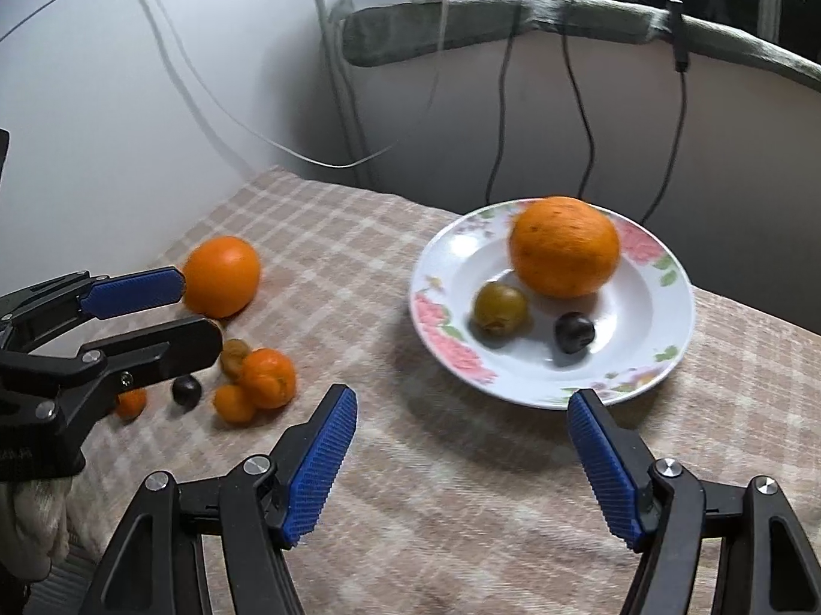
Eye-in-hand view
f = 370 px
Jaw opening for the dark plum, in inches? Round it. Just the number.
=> 1
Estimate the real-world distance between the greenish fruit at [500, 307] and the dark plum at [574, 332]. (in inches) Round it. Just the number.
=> 2
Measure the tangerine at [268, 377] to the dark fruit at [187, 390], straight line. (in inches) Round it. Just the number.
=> 3
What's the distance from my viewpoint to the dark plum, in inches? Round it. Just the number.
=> 8
